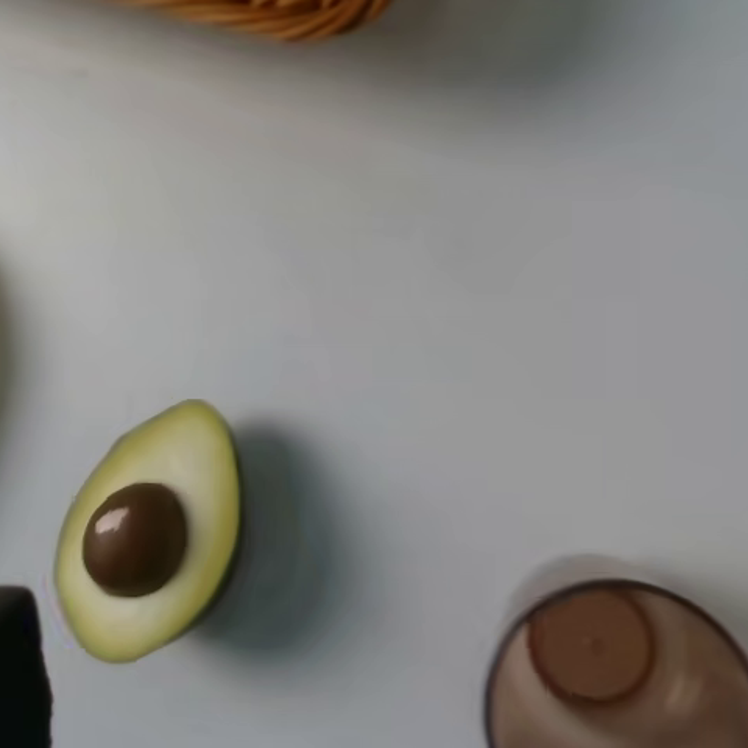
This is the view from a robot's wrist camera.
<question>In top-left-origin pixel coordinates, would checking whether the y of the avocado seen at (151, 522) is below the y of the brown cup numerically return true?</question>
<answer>Yes.</answer>
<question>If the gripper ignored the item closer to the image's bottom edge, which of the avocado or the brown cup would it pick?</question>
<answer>The avocado.</answer>
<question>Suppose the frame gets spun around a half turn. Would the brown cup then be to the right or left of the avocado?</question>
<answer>Left.</answer>
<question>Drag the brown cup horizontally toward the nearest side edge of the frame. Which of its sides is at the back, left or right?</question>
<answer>Left.</answer>
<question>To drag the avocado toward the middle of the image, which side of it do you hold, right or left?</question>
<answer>Right.</answer>
